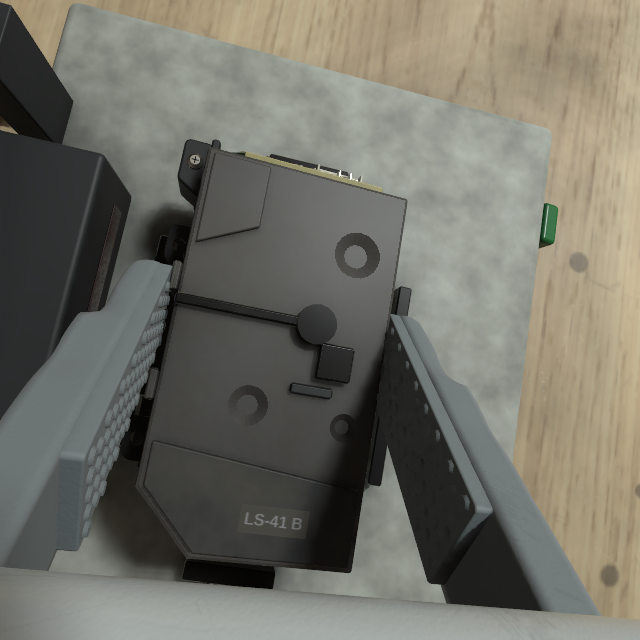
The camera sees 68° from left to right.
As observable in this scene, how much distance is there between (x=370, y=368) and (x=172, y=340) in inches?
2.15

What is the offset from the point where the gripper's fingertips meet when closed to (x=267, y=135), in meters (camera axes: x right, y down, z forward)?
(-0.007, -0.068, 0.036)

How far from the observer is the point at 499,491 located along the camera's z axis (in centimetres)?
8.4

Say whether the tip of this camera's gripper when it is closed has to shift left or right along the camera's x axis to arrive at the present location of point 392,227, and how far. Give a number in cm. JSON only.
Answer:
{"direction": "right", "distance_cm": 3.5}

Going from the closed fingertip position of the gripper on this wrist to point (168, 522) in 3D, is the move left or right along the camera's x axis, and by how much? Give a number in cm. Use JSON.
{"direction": "left", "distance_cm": 2.5}

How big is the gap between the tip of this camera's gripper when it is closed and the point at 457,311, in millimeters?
78

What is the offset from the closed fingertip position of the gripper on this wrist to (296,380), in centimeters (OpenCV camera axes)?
(0.7, 2.0, -1.6)

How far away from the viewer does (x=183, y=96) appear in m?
0.179

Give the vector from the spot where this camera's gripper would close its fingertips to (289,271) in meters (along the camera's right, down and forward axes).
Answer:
(0.005, -0.011, -0.013)

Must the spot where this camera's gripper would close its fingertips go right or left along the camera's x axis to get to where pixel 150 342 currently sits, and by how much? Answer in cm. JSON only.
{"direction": "left", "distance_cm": 2.7}

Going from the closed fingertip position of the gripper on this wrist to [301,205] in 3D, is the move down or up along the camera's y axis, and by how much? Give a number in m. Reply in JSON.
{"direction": "up", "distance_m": 0.030}

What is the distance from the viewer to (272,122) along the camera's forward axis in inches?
7.19

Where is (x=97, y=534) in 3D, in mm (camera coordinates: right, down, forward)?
(-74, 71, 158)

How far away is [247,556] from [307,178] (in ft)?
0.338

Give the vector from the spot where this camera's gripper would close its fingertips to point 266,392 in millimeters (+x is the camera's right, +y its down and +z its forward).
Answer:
(-1, 22, -18)

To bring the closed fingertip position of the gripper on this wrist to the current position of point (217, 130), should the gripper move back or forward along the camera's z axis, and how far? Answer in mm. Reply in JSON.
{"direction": "forward", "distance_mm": 34}

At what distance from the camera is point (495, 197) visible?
7.60 inches

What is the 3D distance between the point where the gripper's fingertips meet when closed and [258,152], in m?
0.071

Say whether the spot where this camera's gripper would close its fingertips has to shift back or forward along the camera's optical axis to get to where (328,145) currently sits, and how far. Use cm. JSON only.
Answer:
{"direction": "forward", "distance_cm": 3.9}

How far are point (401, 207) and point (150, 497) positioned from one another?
0.346 ft
